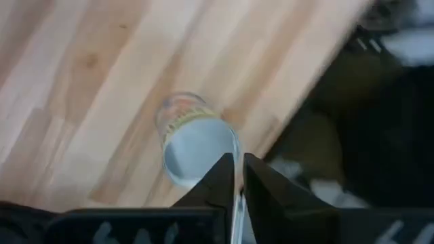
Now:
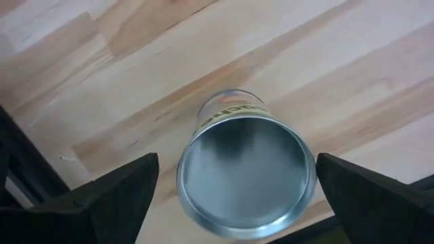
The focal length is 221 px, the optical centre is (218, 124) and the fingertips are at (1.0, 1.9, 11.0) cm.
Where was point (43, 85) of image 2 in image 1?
[38, 170]
